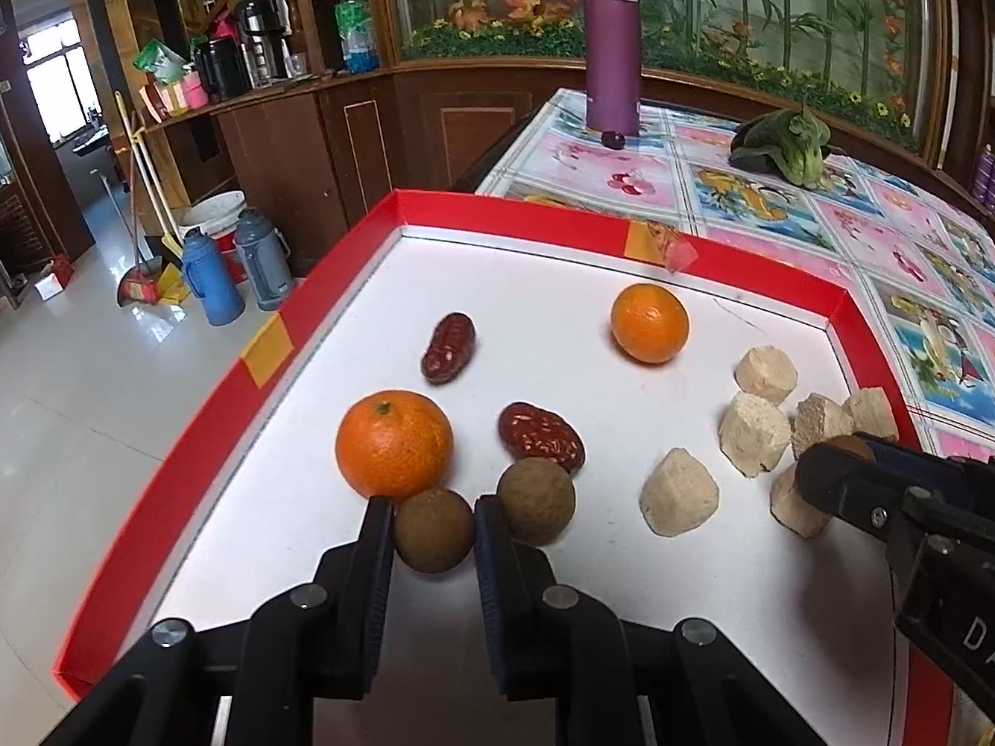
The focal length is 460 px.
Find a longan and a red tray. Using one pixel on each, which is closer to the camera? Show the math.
Longan: pixel (434, 529), depth ≈ 10.7 cm
Red tray: pixel (197, 472), depth ≈ 13.5 cm
Depths: 10.7 < 13.5
Answer: longan
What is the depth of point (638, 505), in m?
0.13
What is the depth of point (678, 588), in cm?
11.1
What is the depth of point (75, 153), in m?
2.65
